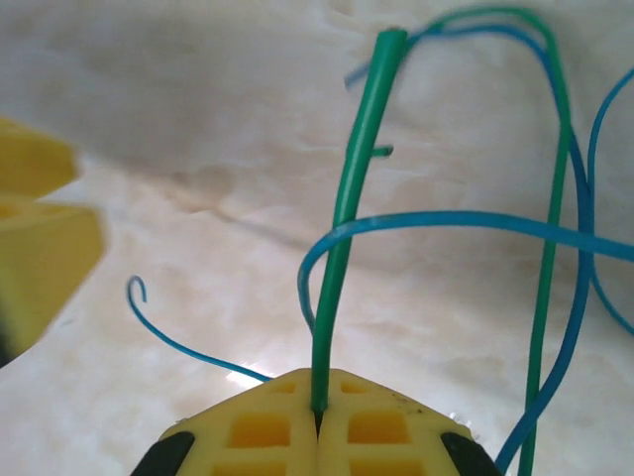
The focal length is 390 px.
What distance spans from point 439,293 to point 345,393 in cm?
8.9

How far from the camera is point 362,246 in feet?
0.55

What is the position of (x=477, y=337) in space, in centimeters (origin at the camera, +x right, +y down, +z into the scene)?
(6.2, 3.7, 15.0)

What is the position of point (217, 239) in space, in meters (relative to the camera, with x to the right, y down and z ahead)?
(-0.050, -0.001, 0.196)

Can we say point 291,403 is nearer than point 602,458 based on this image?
Yes

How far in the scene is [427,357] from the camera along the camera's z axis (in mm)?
157

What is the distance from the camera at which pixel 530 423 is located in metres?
0.14

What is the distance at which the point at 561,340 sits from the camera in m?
0.14

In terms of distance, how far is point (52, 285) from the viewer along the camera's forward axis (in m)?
0.10

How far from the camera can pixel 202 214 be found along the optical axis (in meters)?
0.20

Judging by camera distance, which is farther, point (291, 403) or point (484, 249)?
point (484, 249)

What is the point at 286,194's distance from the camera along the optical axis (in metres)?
0.18

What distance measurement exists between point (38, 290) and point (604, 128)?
18.4cm

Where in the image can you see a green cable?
(348,238)

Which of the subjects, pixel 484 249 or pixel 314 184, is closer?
pixel 484 249

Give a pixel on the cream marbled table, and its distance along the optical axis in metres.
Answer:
[150,119], 0.215 metres

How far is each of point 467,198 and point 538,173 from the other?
0.03 m

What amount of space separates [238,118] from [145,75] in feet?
0.23

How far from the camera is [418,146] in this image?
160 millimetres
